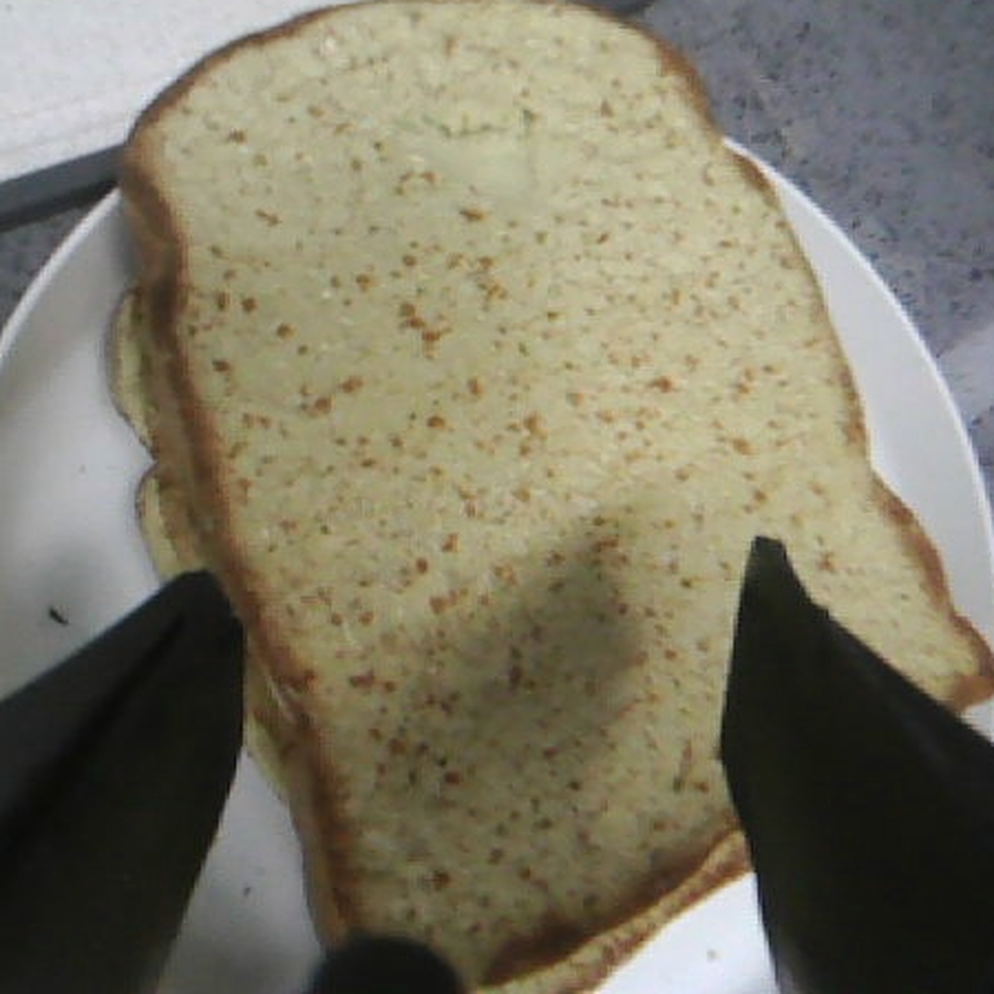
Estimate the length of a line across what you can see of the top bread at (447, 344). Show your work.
True span ≈ 14.6 cm
Endpoints: (296, 19), (701, 891)
Span in pixels = √((701 - 296)² + (891 - 19)²) = 961 px
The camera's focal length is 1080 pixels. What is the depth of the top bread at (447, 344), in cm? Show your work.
Distance from the camera = focal length · true span / span in pixels = 1080 · 14.6 / 961 = 16.4 cm
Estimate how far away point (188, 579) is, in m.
0.105
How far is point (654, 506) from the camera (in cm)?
16.5
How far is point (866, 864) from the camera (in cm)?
9.2
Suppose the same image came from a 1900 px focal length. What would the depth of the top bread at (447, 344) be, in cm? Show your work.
Distance from the camera = focal length · true span / span in pixels = 1900 · 14.6 / 961 = 28.9 cm
